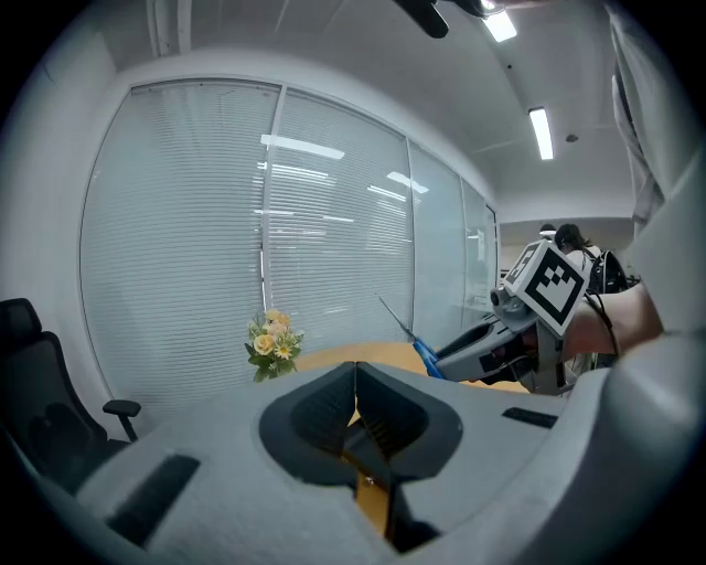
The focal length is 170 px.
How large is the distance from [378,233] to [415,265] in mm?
450

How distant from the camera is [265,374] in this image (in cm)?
30.6

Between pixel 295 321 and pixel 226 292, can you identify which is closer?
pixel 226 292

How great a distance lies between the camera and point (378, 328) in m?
1.19

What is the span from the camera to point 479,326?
0.615ft

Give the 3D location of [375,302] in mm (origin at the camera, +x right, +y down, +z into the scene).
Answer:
(157, 155, 1157)

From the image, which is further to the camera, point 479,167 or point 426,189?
point 479,167

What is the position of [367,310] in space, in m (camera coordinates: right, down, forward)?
(0.100, 0.204, 1.126)

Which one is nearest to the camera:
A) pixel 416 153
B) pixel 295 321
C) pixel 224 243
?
pixel 224 243

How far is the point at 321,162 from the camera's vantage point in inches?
34.82

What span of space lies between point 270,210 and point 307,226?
21.2cm

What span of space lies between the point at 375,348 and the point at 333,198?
908mm

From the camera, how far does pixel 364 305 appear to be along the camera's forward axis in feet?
3.65

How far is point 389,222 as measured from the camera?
1.19 metres

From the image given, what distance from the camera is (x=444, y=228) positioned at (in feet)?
5.22

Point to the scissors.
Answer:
(415,340)

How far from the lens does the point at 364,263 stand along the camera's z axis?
1.09 metres

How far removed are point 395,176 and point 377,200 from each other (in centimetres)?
32.8
